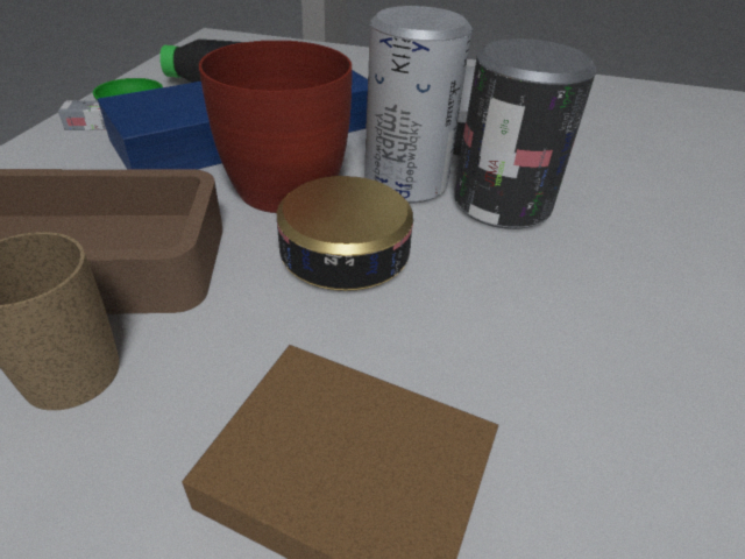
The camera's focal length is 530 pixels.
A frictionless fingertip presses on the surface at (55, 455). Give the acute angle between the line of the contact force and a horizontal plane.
Approx. 90°
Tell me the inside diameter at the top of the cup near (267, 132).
Approx. 9.5 centimeters
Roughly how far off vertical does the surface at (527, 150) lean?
Approx. 0°
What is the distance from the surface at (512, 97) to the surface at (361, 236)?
Approx. 12.5 centimeters
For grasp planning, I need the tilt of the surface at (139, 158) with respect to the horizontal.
Approx. 90°
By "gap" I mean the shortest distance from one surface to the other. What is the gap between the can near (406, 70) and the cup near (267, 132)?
Approx. 1.2 centimeters
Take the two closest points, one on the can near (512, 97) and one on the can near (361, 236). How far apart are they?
Approx. 5.5 centimeters
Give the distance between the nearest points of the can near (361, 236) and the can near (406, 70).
Approx. 2.7 centimeters
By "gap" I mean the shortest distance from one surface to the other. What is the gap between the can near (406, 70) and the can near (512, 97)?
Approx. 0.7 centimeters
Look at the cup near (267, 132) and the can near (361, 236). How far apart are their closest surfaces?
Approx. 0.4 centimeters
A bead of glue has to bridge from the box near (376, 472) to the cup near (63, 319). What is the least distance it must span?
Approx. 7.4 centimeters
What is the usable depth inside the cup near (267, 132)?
Approx. 9.1 centimeters
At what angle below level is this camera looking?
Approx. 40°
